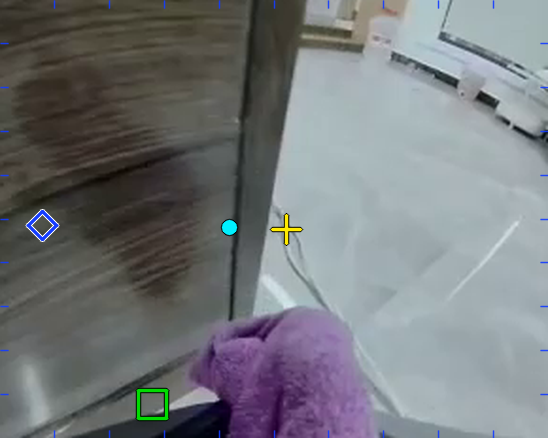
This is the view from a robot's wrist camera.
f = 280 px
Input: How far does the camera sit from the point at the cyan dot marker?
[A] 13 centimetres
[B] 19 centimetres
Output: [A]
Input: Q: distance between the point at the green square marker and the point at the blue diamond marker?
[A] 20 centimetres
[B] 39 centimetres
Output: [A]
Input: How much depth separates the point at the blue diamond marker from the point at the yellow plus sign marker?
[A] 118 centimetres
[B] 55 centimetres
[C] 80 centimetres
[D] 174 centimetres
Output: [B]
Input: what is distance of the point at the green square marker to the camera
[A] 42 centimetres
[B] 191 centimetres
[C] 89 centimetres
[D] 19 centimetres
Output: [D]
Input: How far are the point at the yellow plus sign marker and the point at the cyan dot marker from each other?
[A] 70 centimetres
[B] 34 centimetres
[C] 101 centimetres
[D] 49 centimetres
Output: [D]
